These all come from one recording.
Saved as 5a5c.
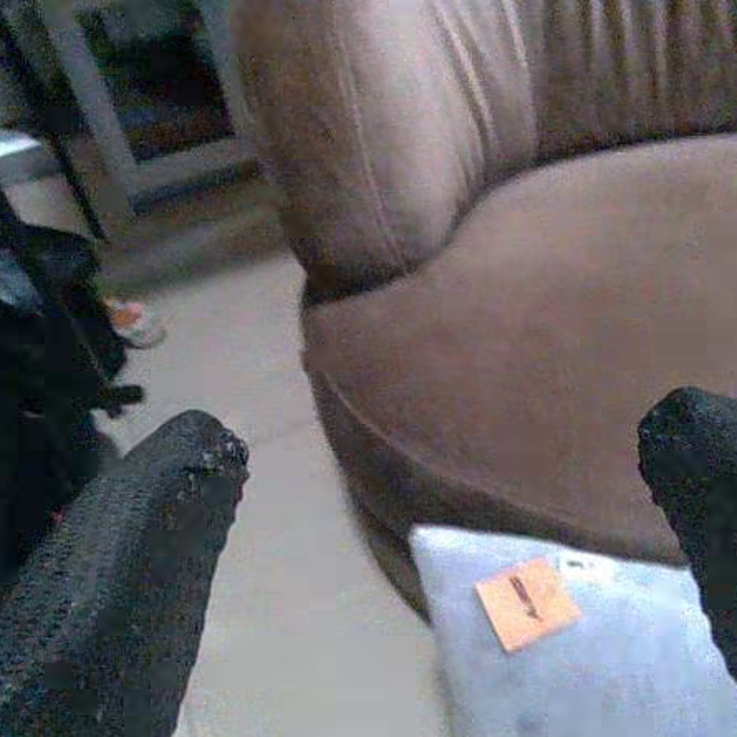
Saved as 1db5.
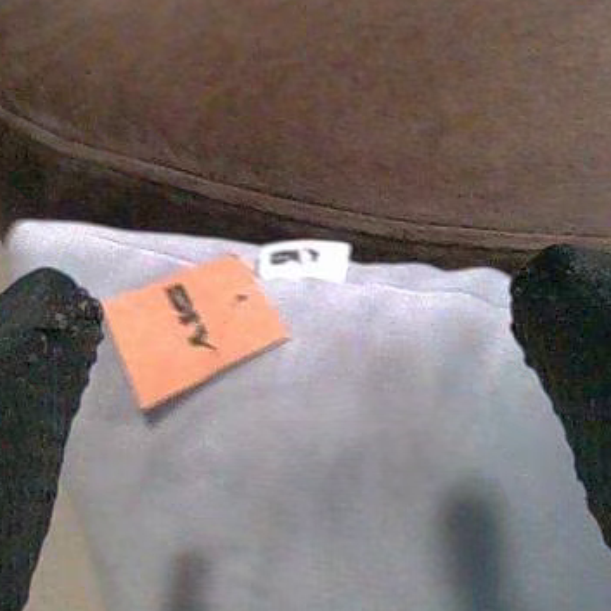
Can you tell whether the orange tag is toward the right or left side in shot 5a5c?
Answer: right
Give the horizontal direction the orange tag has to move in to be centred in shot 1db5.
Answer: right
